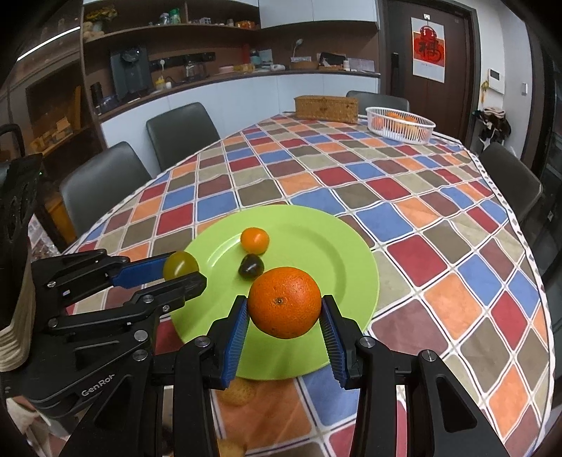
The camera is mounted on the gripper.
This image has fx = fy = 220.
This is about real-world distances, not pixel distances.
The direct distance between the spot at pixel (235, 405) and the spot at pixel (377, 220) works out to 11.3 inches.
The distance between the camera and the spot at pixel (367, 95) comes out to 36.1 inches.
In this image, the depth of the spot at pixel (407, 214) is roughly 11.7 inches.
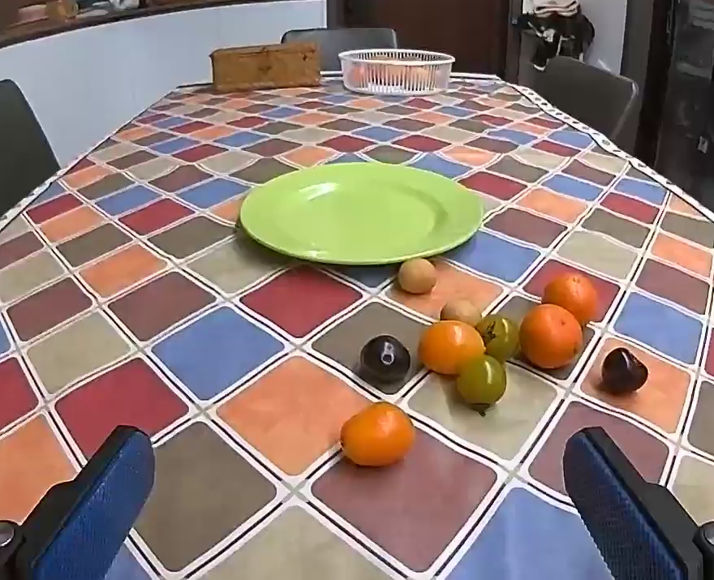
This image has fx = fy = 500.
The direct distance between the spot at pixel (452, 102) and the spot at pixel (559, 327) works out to 30.9 inches.
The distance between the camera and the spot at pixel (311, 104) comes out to 36.3 inches.
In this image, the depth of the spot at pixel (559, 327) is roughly 11.1 inches.
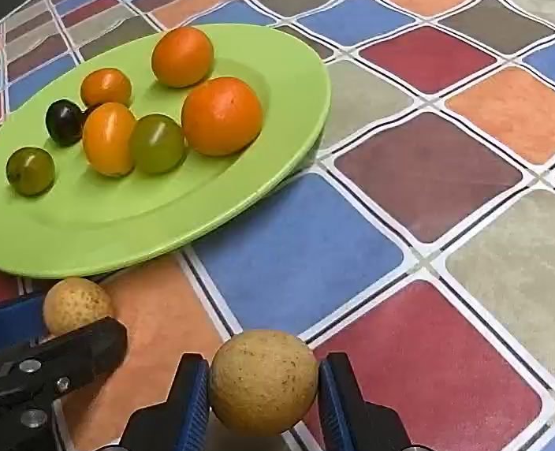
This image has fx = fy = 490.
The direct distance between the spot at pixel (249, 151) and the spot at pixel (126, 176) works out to 2.7 inches.
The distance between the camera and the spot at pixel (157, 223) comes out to 7.9 inches.
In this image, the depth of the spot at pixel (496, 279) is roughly 6.7 inches.
